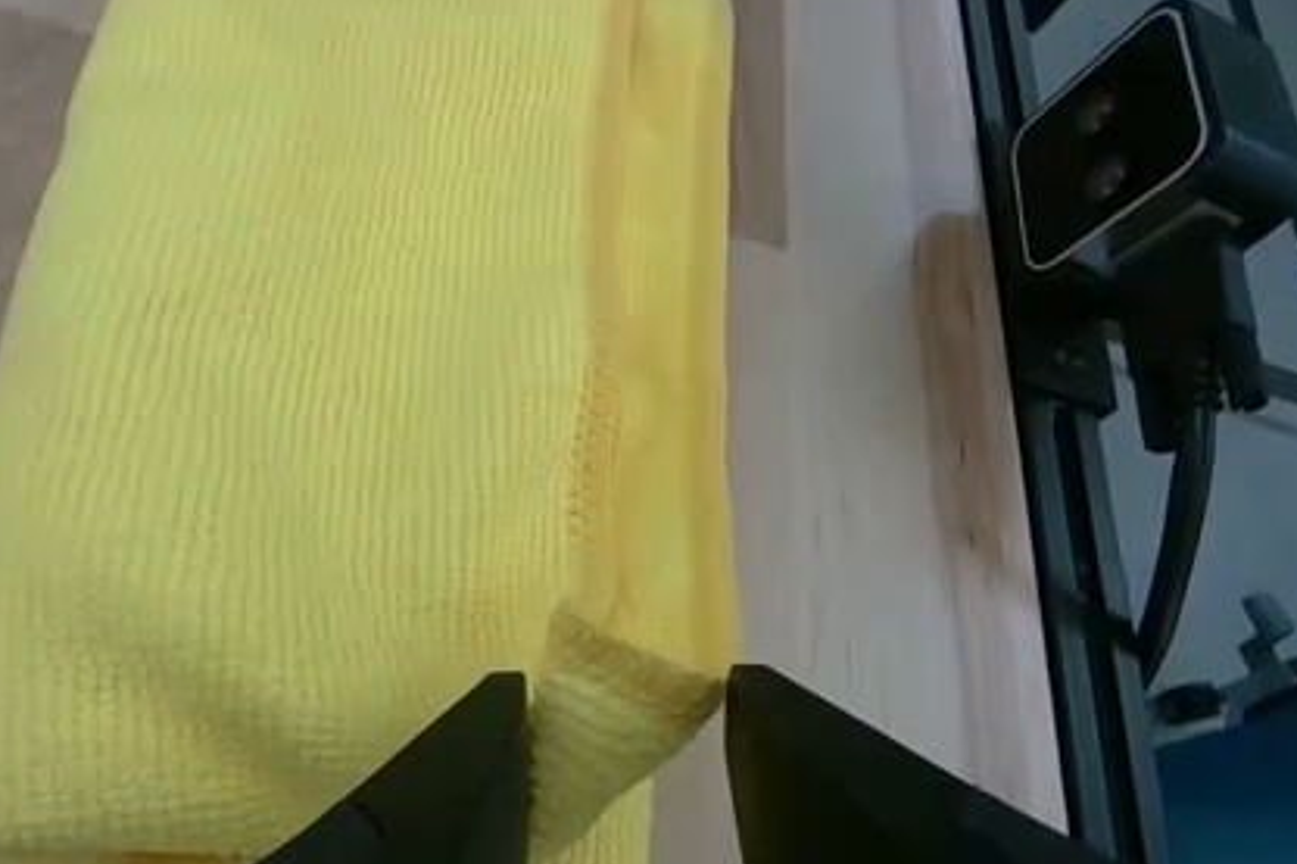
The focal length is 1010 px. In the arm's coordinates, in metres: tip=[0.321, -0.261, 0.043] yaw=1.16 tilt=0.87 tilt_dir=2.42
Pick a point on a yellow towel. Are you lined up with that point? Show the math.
Yellow towel: at (344, 485)
Where the gripper would land if it went straight down: (623, 712)
Offset right in the image ≈ -0.030 m
Offset up in the image ≈ 0.029 m
Image right, in the arm's axes = (cos(yaw), sin(yaw)) = (cos(1.16), sin(1.16)) = (0.399, 0.917)
Image up, in the arm's axes = (-sin(yaw), cos(yaw)) = (-0.917, 0.399)
Move = offset right × image right + offset up × image up = -0.030 × (0.399, 0.917) + 0.029 × (-0.917, 0.399) = (-0.039, -0.016) m
Goal = tip + move = (0.321, -0.261) + (-0.039, -0.016) = (0.282, -0.277) m
Length of the move = √((-0.039)² + (-0.016)²) = 0.042 m
Lined up (within 0.02 m)? 0.042 ≥ 0.02, so no
